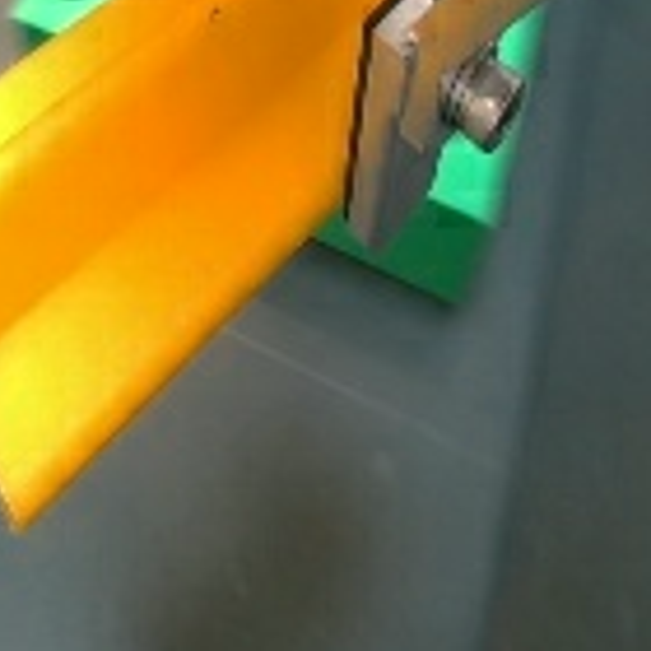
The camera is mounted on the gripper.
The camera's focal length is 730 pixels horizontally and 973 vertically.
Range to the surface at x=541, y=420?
Approx. 313 millimetres.
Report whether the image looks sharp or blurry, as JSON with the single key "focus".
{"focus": "blurry"}
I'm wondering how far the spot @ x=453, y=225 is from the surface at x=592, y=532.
Approx. 102 millimetres.
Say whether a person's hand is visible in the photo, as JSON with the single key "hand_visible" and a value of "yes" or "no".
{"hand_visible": "no"}
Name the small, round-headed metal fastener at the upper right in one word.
Bolt
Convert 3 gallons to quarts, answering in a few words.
12 quarts
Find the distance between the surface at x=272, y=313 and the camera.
Approx. 332 millimetres.
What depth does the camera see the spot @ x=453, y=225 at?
Approx. 311 millimetres.
